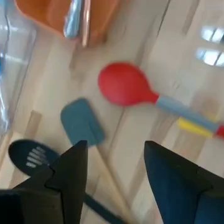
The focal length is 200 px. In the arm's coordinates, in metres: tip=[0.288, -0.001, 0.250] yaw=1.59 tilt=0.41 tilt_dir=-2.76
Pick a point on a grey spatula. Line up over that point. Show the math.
Grey spatula: pixel (82, 122)
Spot straight below the gripper: (126, 130)
Offset right in the picture ~ -0.078 m
Offset up in the picture ~ 0.014 m
Picture right, in the arm's axes = (cos(yaw), sin(yaw)) = (cos(1.59), sin(1.59)) = (-0.019, 1.000)
Picture up, in the arm's axes = (-sin(yaw), cos(yaw)) = (-1.000, -0.019)
Move = offset right * picture right + offset up * picture up = -0.078 * (-0.019, 1.000) + 0.014 * (-1.000, -0.019) = (-0.013, -0.078) m
Target = tip + move = (0.288, -0.001) + (-0.013, -0.078) = (0.275, -0.079) m
Length of the move = sqrt((-0.013)**2 + (-0.078)**2) = 0.079 m
Lined up before the move (within 0.02 m)? 0.079 >= 0.02, so no
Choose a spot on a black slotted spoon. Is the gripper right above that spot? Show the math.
Black slotted spoon: pixel (31, 156)
Spot straight below the gripper: (126, 130)
Offset right in the picture ~ -0.174 m
Offset up in the picture ~ -0.049 m
Picture right, in the arm's axes = (cos(yaw), sin(yaw)) = (cos(1.59), sin(1.59)) = (-0.019, 1.000)
Picture up, in the arm's axes = (-sin(yaw), cos(yaw)) = (-1.000, -0.019)
Move = offset right * picture right + offset up * picture up = -0.174 * (-0.019, 1.000) + (-0.049) * (-1.000, -0.019) = (0.052, -0.173) m
Target = tip + move = (0.288, -0.001) + (0.052, -0.173) = (0.340, -0.174) m
Length of the move = sqrt(0.052**2 + (-0.173)**2) = 0.181 m
Lined up (within 0.02 m)? 0.181 >= 0.02, so no
